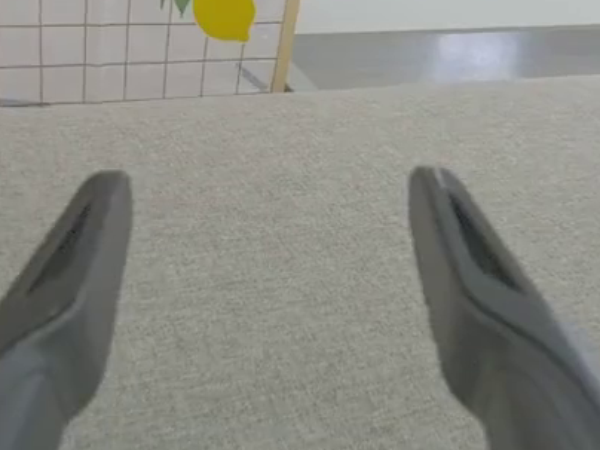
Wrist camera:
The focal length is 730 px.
point 455,118 or point 143,432 nearer to camera
=> Point 143,432.
What's the z-distance of point 475,103 from the camera?
=> Around 39.4 cm.
Work out how far point 435,121 is from the camera's viewpoint.
=> Around 36.7 cm.
Give me the range from the camera to point 294,116.
=> Around 34.4 cm.
Depth to point 339,118, please.
=> Around 35.4 cm.
